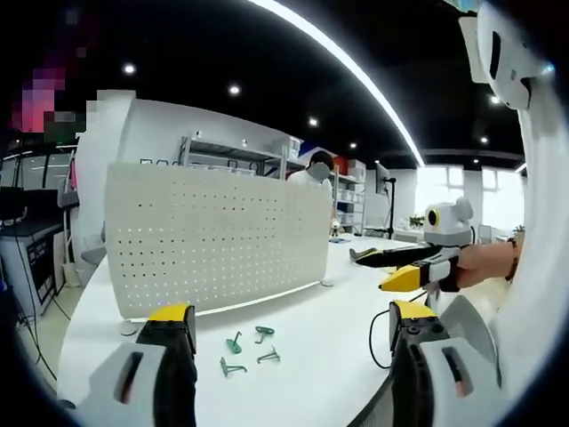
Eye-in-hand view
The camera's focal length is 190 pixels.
[request] what is distance of the spot at x=399, y=181 to the camera
I need it in mm.
[reply] 5144
[request] What distance separates the white worktop located at x=311, y=320 from the camera in mm?
[reply] 447
[request] Estimate the distance between the camera and the upright white pegboard mounting plate located at x=218, y=236. I need it in mm.
[reply] 438
[request] For this photo, is the spot at x=310, y=180 or the spot at x=437, y=127 closer to the camera?
[reply] spot at x=310, y=180
[request] What's the camera's distance to the spot at x=153, y=275 in mm?
[reply] 331
[request] Distance from camera: which is greater, the spot at x=363, y=300 or the spot at x=370, y=73?
[reply] spot at x=370, y=73
